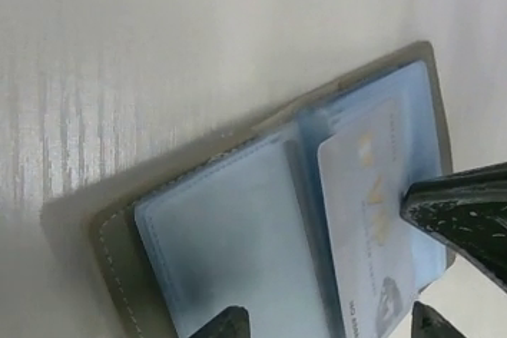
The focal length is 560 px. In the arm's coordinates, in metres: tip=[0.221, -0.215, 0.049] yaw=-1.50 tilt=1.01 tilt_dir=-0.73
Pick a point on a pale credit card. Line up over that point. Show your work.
Pale credit card: pixel (361, 161)
Spot straight below the gripper: (249, 293)
Gap right in the image ~ 0.046 m
Gap up in the image ~ 0.037 m
Image right, in the arm's axes = (cos(yaw), sin(yaw)) = (cos(-1.50), sin(-1.50)) = (0.071, -0.997)
Image up, in the arm's axes = (-sin(yaw), cos(yaw)) = (0.997, 0.071)
Move = gap right * image right + gap up * image up = 0.046 * (0.071, -0.997) + 0.037 * (0.997, 0.071) = (0.040, -0.043) m
Target = tip + move = (0.221, -0.215) + (0.040, -0.043) = (0.261, -0.258) m
Distance to move = sqrt(0.040**2 + (-0.043)**2) = 0.059 m
Lined up to begin with (within 0.02 m)? 0.059 >= 0.02, so no
